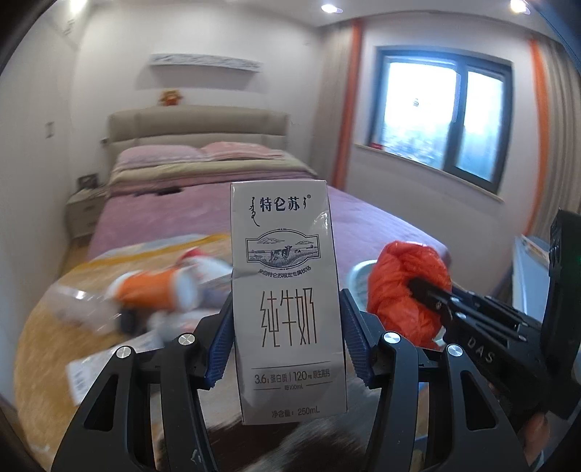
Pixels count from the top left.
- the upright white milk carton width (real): 2.0 inches
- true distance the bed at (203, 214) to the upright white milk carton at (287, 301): 40.1 inches
